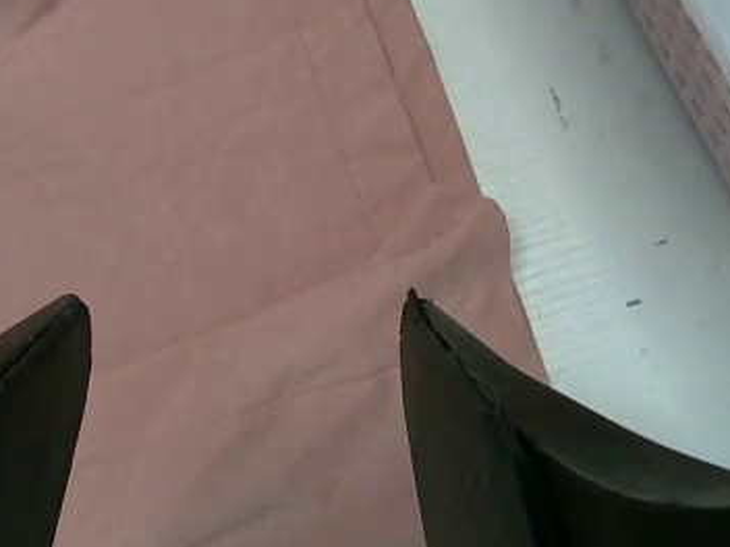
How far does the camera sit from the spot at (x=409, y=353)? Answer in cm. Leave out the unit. 14.3
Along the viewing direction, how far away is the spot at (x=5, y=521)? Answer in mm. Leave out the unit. 101
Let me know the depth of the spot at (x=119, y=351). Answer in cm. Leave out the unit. 26.6
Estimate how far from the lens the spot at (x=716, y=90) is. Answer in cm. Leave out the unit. 21.6
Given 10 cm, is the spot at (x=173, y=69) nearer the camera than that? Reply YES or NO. NO
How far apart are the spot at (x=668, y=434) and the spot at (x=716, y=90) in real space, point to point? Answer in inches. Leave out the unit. 4.1
